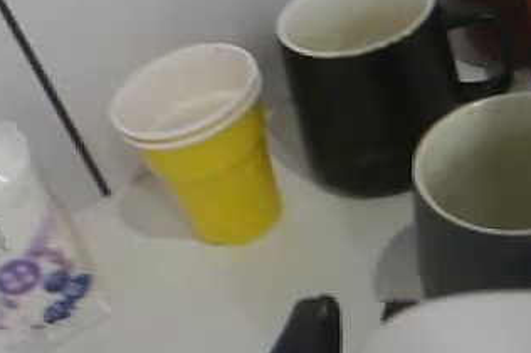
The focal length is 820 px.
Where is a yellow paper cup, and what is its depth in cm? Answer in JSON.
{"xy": [214, 163], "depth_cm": 38.3}
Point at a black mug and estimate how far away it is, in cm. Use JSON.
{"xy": [357, 68], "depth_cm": 38.4}
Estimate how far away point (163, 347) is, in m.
0.381
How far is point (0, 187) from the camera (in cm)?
34.8
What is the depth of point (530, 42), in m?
0.451
